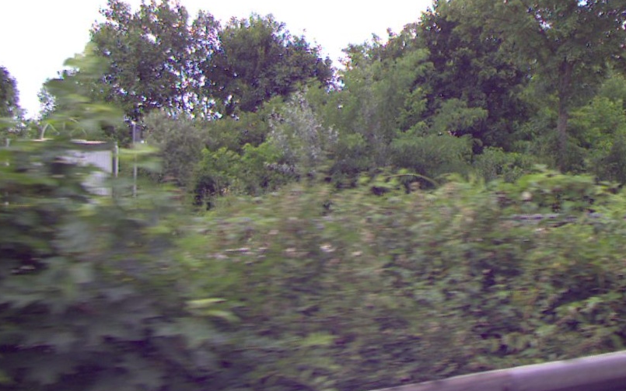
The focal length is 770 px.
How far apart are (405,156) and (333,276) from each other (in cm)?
2207

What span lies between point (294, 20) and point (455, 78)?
1043 centimetres

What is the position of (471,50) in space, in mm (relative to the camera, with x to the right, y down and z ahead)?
(8639, -7545, 41129)

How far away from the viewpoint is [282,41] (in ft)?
142

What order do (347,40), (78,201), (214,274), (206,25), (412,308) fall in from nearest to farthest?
(78,201) → (214,274) → (412,308) → (206,25) → (347,40)

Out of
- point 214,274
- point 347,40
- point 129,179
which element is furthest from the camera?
point 347,40

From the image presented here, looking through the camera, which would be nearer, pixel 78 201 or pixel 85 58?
pixel 78 201

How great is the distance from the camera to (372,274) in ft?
9.84

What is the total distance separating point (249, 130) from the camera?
38.3m

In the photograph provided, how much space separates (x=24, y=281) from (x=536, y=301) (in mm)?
2303

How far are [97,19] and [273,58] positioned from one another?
32.7 feet

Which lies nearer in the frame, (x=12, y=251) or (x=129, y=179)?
(x=129, y=179)

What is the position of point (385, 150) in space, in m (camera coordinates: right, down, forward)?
(2.38, -1.42, 24.89)

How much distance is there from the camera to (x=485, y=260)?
3.57m

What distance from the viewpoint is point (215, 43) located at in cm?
4537

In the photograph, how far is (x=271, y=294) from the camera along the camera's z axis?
10.3ft

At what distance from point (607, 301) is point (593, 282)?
11cm

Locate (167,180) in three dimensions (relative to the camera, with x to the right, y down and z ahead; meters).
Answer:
(-0.55, -0.06, 2.94)

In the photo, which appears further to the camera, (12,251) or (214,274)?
(214,274)

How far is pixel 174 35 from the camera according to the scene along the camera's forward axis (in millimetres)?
42709

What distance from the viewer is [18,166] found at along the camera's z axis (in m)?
2.75

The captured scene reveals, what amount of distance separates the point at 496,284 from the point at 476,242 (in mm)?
221

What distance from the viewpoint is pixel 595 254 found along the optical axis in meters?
3.62
